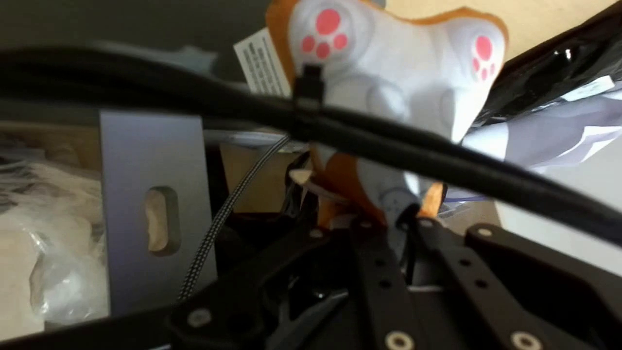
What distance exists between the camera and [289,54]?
0.118 m

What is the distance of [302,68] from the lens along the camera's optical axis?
11.5 cm

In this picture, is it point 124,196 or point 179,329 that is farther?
point 124,196

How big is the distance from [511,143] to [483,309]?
1.515 feet

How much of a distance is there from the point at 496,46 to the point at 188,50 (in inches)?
6.93

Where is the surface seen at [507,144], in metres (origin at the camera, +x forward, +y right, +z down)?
(0.479, 0.260, -0.043)

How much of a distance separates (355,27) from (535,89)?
0.341 m

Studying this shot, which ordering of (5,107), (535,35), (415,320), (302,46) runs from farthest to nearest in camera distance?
(535,35)
(5,107)
(302,46)
(415,320)

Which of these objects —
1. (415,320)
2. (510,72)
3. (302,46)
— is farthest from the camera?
(510,72)

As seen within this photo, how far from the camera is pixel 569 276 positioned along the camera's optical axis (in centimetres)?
9.9

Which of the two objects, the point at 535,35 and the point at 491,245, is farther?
the point at 535,35

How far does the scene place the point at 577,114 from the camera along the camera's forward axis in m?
0.425

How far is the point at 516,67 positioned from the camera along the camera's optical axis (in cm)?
35.8

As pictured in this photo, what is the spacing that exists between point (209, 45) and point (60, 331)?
6.61 inches

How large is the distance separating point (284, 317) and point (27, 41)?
20.1 centimetres

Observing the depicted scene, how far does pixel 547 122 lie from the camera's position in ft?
1.448

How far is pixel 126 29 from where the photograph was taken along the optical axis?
19.6 centimetres

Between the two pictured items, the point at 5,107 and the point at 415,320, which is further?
the point at 5,107

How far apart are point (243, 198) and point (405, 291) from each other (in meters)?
0.236

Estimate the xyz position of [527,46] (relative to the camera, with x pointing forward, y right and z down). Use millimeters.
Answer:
(338, 203, -123)

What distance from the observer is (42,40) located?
0.192 m

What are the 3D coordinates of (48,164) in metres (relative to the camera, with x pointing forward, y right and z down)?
(0.287, -0.213, -0.010)

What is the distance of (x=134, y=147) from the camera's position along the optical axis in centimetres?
25.1
